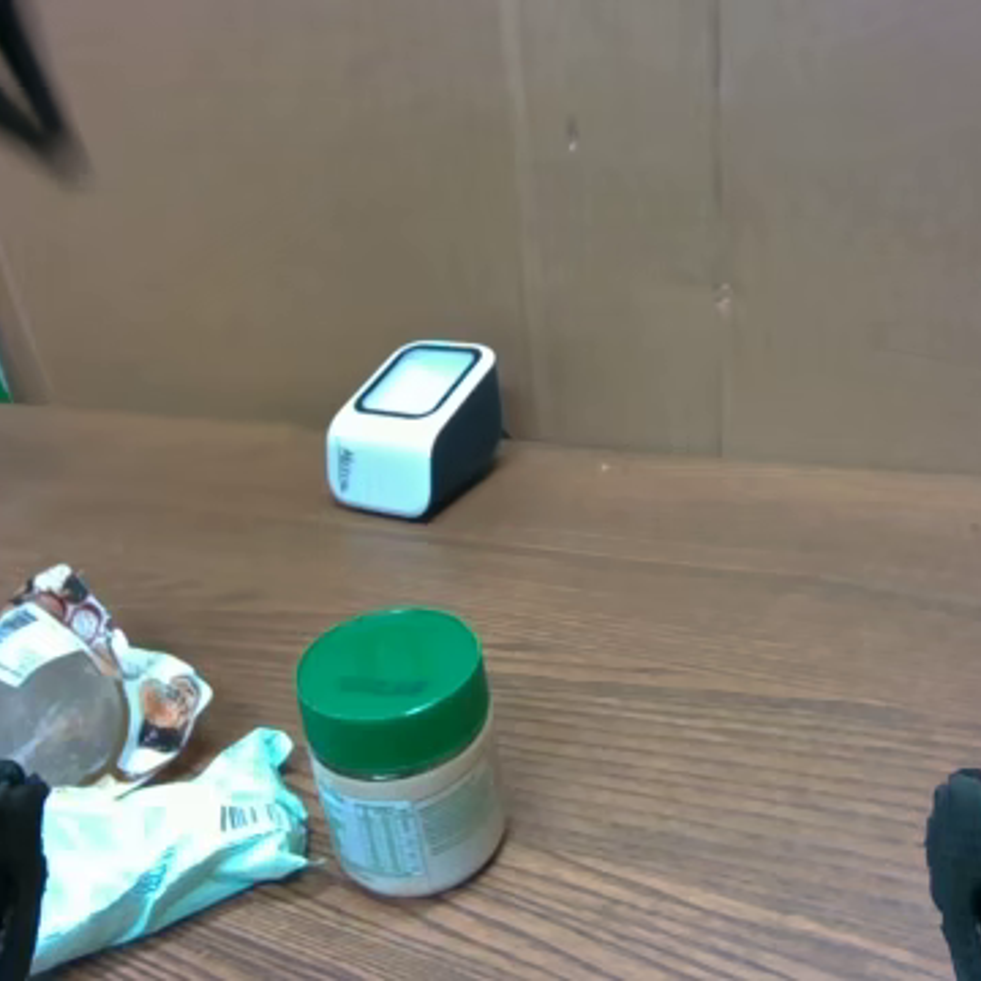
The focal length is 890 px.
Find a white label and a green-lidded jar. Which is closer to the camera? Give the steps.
White label: pixel (28, 639), depth: about 40.9 cm
Green-lidded jar: pixel (391, 671), depth: about 30.4 cm
Depths: 30.4 < 40.9
Answer: green-lidded jar
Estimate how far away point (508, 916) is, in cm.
30.7
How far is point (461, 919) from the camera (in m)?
0.308
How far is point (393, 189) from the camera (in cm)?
67.8
